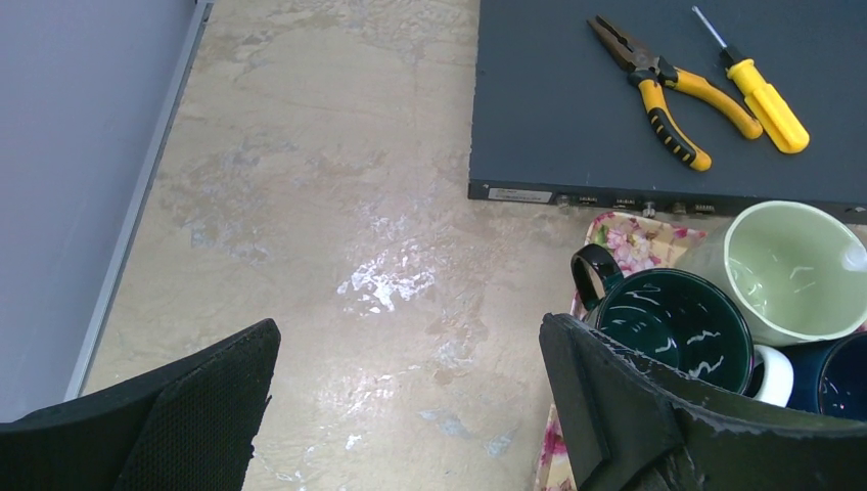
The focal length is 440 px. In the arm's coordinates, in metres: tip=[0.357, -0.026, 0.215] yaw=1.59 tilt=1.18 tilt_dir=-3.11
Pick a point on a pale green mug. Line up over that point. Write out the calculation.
Pale green mug: pixel (772, 255)
Where the gripper would land: (436, 371)
Error right in the image ≈ 0.239 m
Error up in the image ≈ 0.074 m
Image right, in the arm's axes = (cos(yaw), sin(yaw)) = (cos(1.59), sin(1.59)) = (-0.019, 1.000)
Image up, in the arm's axes = (-sin(yaw), cos(yaw)) = (-1.000, -0.019)
Move = error right * image right + error up * image up = 0.239 * (-0.019, 1.000) + 0.074 * (-1.000, -0.019) = (-0.079, 0.238) m
New position = tip + move = (0.357, -0.026) + (-0.079, 0.238) = (0.278, 0.212) m
Distance to move = sqrt((-0.079)^2 + 0.238^2) = 0.251 m
Lined up before the move (within 0.02 m)? 0.251 >= 0.02, so no
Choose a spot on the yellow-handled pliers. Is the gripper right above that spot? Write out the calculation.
Yellow-handled pliers: pixel (651, 72)
Where the gripper would land: (436, 371)
Error right in the image ≈ 0.173 m
Error up in the image ≈ 0.225 m
Image right, in the arm's axes = (cos(yaw), sin(yaw)) = (cos(1.59), sin(1.59)) = (-0.019, 1.000)
Image up, in the arm's axes = (-sin(yaw), cos(yaw)) = (-1.000, -0.019)
Move = error right * image right + error up * image up = 0.173 * (-0.019, 1.000) + 0.225 * (-1.000, -0.019) = (-0.228, 0.169) m
New position = tip + move = (0.357, -0.026) + (-0.228, 0.169) = (0.129, 0.143) m
Distance to move = sqrt((-0.228)^2 + 0.169^2) = 0.284 m
Lined up (within 0.02 m)? 0.284 >= 0.02, so no
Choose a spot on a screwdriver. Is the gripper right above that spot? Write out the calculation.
Screwdriver: pixel (789, 137)
Where the gripper would land: (436, 371)
Error right in the image ≈ 0.264 m
Error up in the image ≈ 0.161 m
Image right, in the arm's axes = (cos(yaw), sin(yaw)) = (cos(1.59), sin(1.59)) = (-0.019, 1.000)
Image up, in the arm's axes = (-sin(yaw), cos(yaw)) = (-1.000, -0.019)
Move = error right * image right + error up * image up = 0.264 * (-0.019, 1.000) + 0.161 * (-1.000, -0.019) = (-0.166, 0.261) m
New position = tip + move = (0.357, -0.026) + (-0.166, 0.261) = (0.191, 0.235) m
Distance to move = sqrt((-0.166)^2 + 0.261^2) = 0.309 m
Lined up (within 0.02 m)? 0.309 >= 0.02, so no
